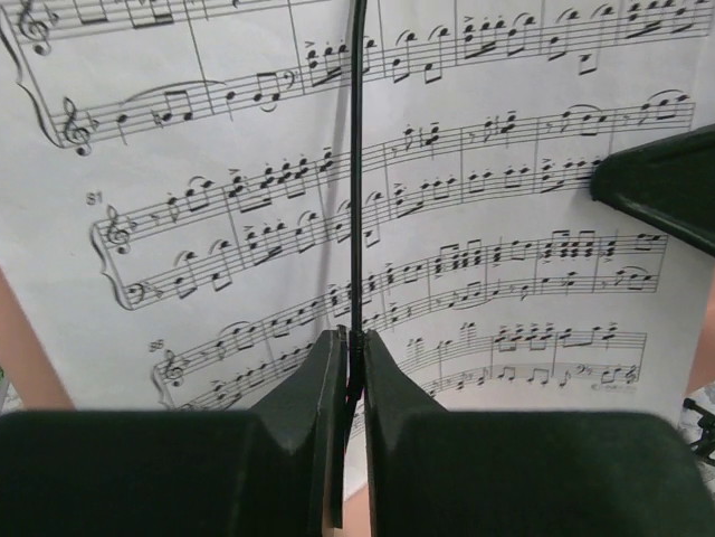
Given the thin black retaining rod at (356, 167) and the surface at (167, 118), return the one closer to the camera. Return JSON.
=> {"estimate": "surface at (167, 118)"}
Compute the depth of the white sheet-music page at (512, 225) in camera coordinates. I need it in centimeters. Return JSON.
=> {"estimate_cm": 16.7}
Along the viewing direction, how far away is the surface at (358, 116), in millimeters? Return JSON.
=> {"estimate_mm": 132}
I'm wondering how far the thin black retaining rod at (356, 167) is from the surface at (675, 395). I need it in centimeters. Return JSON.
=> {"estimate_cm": 17.2}
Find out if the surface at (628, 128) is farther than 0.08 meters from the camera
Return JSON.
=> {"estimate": true}
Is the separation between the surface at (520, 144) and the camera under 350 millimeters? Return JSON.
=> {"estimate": true}
